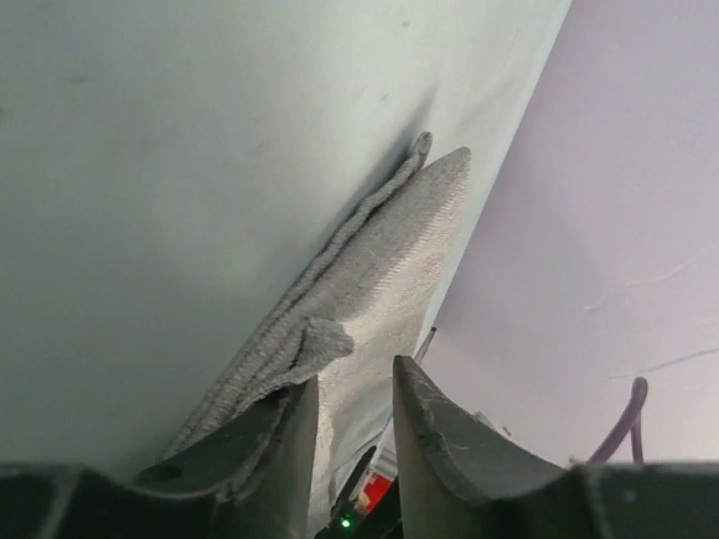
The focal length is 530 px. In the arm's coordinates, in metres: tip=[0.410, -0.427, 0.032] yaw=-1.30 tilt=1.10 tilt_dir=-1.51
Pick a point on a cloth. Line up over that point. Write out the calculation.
Cloth: pixel (345, 321)
Going straight down, the gripper lands at: (299, 340)
Error right in the picture ≈ 0.007 m
Error up in the picture ≈ 0.010 m
Picture right, in the arm's axes = (cos(yaw), sin(yaw)) = (cos(-1.30), sin(-1.30)) = (0.267, -0.964)
Picture up, in the arm's axes = (-sin(yaw), cos(yaw)) = (0.964, 0.267)
Move = error right · picture right + error up · picture up = 0.007 · (0.267, -0.964) + 0.010 · (0.964, 0.267) = (0.012, -0.004) m
New position = tip + move = (0.410, -0.427) + (0.012, -0.004) = (0.422, -0.431) m
Length of the move = √(0.012² + (-0.004)²) = 0.013 m
Lined up to begin with (within 0.02 m)? 0.013 < 0.02, so yes
